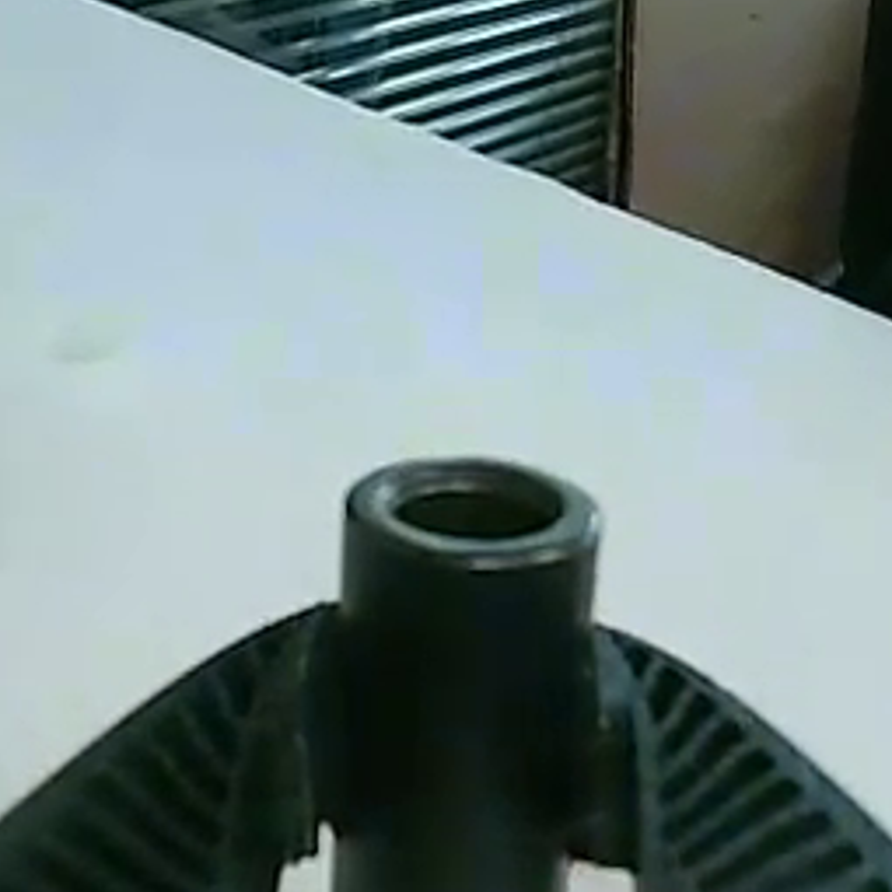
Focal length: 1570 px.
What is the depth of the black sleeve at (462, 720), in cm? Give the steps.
Physical span ≈ 2.3 cm
Edges: (306, 720), (599, 720)
Span in the image = 599 - 306 = 293 px
Depth = focal length · physical span / span in the image = 1570 · 2.3 / 293 = 12.3 cm
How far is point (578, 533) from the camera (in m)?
0.121
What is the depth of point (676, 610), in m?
0.353
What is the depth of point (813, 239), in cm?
189.8
